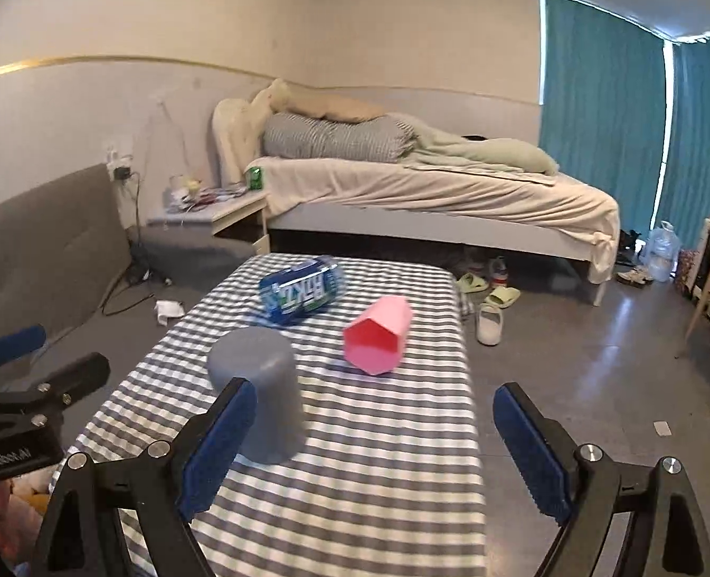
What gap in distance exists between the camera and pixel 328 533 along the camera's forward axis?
0.187 meters

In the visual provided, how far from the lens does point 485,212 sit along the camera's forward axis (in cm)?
139.2

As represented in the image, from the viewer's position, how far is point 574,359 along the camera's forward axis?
1.072 metres

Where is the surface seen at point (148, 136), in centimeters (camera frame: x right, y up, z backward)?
(-89.9, 64.9, -108.1)

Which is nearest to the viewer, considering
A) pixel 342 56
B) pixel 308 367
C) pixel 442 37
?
pixel 308 367

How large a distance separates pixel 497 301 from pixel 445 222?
0.452 metres

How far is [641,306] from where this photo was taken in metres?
1.410

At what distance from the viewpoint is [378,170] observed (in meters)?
1.463

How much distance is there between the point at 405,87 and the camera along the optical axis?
2517 millimetres

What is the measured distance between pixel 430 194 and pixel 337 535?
143.6cm

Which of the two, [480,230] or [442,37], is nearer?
[480,230]

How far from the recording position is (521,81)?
222.9 centimetres

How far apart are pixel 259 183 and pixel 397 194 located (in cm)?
66.0

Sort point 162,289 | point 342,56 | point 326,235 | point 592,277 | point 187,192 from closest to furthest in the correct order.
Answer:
1. point 162,289
2. point 187,192
3. point 592,277
4. point 326,235
5. point 342,56

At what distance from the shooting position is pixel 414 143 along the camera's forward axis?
1808 mm

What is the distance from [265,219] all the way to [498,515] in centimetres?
154.9

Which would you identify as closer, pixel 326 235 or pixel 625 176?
pixel 326 235

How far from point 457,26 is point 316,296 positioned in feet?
10.152

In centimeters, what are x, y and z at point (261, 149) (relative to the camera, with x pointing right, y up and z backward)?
(-56.5, 82.1, -174.8)

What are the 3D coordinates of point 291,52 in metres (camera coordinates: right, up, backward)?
(-0.552, 1.908, -2.099)

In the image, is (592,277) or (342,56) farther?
(342,56)

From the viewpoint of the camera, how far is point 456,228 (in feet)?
4.770

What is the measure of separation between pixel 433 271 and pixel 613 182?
3.136 m
